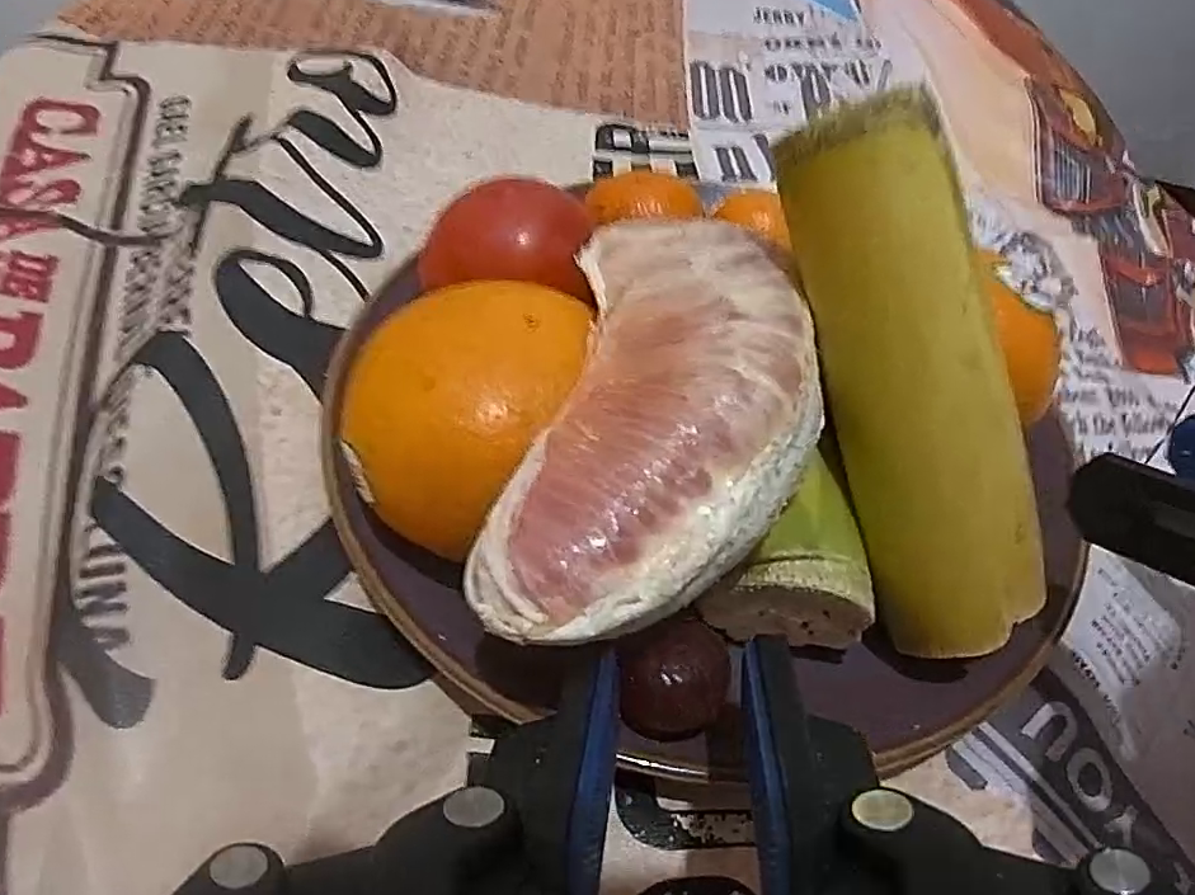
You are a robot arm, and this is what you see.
Operator: Does the pomelo wedge @ (683, 437) or the dark round plate sit farther from the camera?
Robot: The dark round plate
Operator: How wide does the pomelo wedge @ (683, 437) measure?
Robot: 4.0 cm
Operator: Let me know the depth of the red tomato.
Robot: 17.1 cm
